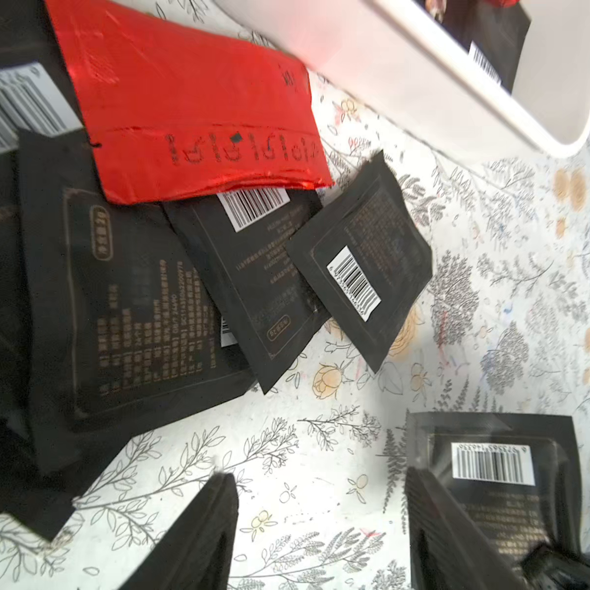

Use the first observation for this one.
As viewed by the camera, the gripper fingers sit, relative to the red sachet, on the right.
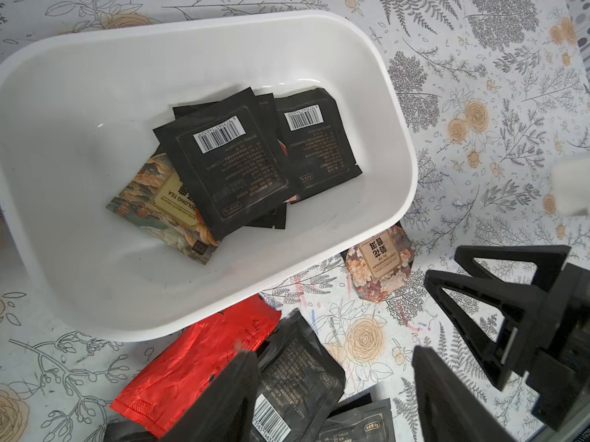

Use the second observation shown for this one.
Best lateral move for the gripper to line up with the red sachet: left.
